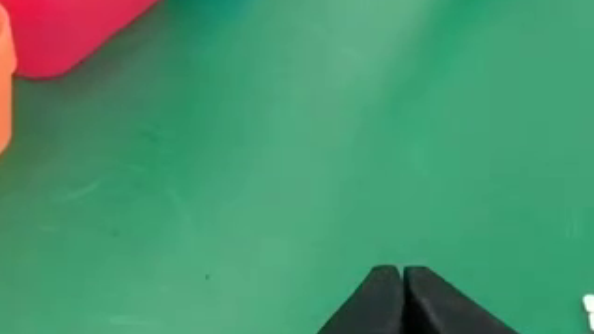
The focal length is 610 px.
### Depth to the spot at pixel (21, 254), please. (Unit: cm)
Somewhere near 27.6 cm.

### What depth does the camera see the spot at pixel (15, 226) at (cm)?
Maybe 28.4 cm.

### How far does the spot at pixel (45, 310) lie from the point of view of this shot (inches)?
The camera is 10.3 in from the spot at pixel (45, 310).

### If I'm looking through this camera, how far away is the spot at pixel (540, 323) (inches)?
Roughly 11.9 in from the viewpoint.

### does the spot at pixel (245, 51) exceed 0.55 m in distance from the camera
No.

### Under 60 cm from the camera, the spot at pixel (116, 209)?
Yes.

